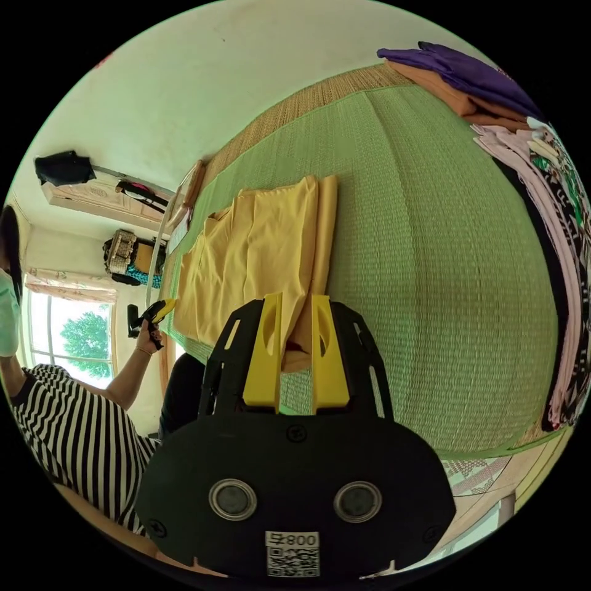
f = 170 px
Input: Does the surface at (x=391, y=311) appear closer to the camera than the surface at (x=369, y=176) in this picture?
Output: yes
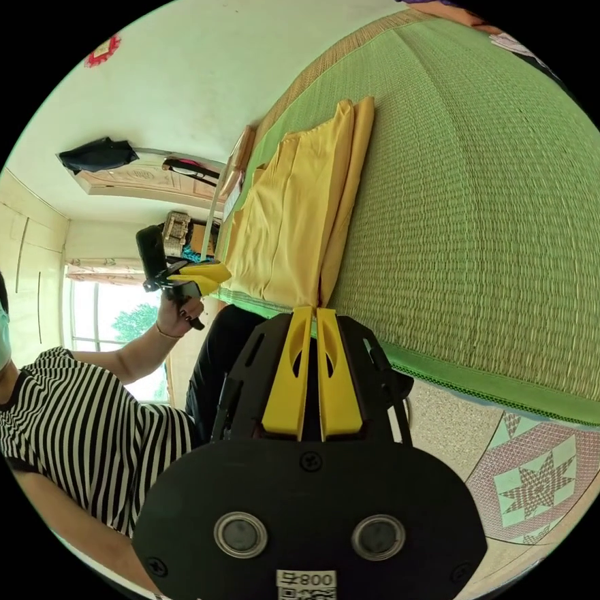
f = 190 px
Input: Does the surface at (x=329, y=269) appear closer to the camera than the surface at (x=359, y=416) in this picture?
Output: no
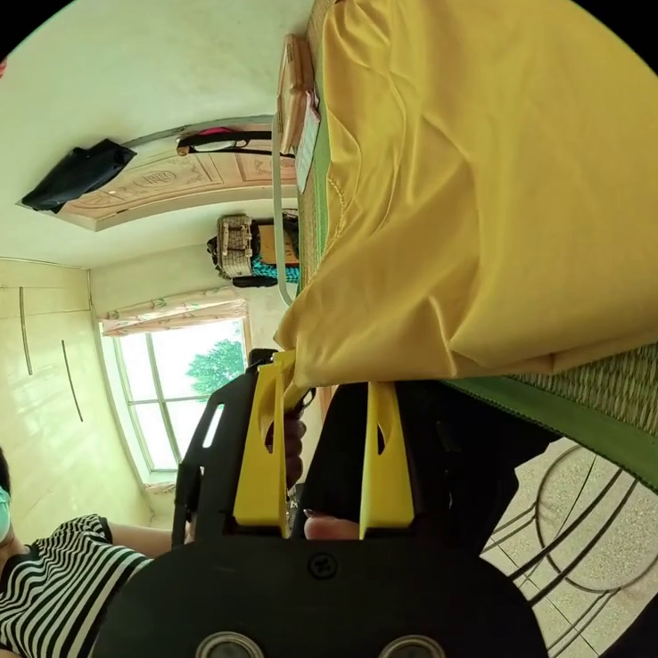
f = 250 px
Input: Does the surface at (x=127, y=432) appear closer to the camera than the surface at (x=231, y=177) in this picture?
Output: no
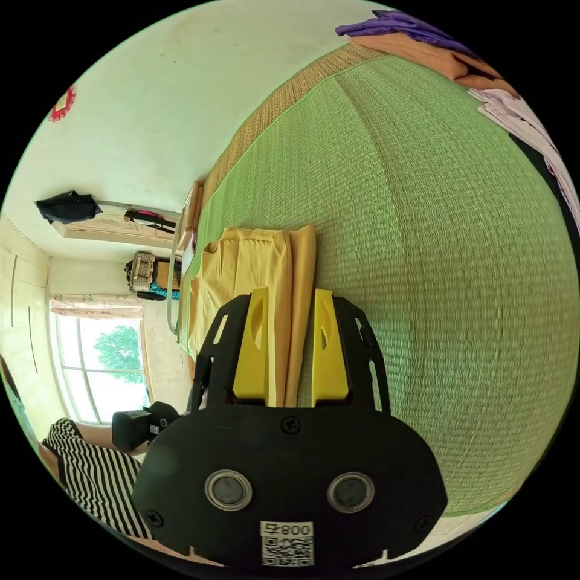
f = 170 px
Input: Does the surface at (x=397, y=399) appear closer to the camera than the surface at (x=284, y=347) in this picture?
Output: yes
